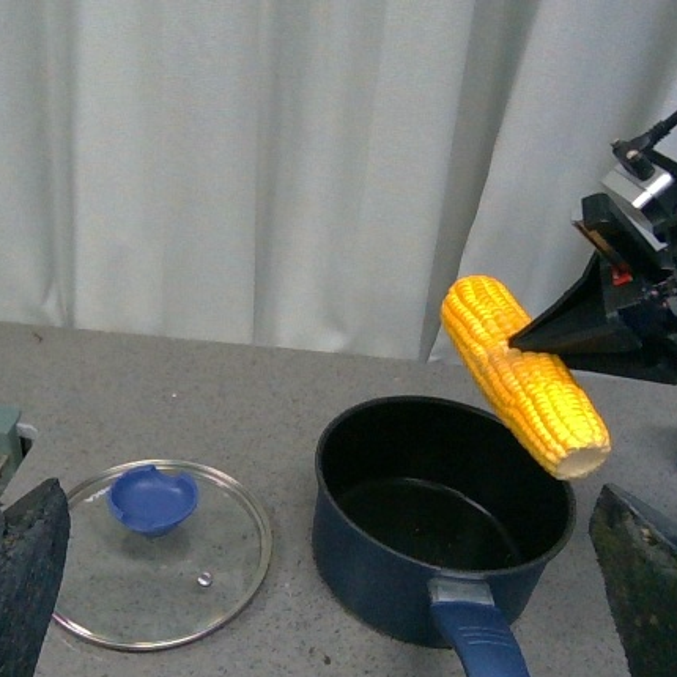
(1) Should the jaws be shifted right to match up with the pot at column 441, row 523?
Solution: yes
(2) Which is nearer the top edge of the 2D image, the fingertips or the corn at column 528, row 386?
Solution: The corn at column 528, row 386 is nearer the top of the 2D image than the fingertips.
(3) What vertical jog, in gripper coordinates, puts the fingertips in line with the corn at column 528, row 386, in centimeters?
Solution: Move the gripper 10.2 cm down.
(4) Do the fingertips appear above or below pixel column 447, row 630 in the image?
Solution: The fingertips appear above pixel column 447, row 630 in the image.
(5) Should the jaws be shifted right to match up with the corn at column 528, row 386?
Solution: yes
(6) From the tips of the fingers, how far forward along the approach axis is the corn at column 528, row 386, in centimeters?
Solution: 21.4 cm in the pointing direction.
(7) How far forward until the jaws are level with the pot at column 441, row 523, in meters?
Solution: 0.292 m forward.
